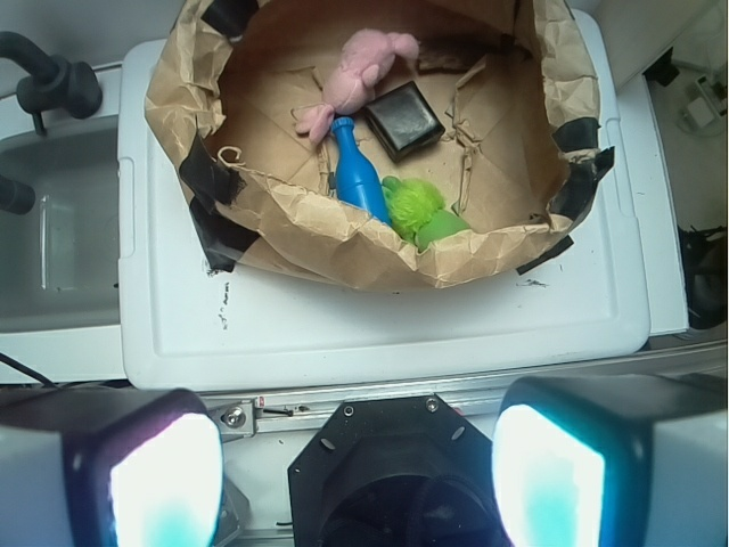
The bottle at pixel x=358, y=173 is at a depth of 27.6 centimetres.
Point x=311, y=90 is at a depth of 30.8 centimetres.
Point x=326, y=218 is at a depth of 19.2 centimetres.
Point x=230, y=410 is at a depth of 30.5 centimetres.
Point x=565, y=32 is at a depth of 19.7 centimetres.
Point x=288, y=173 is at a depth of 30.2 centimetres.
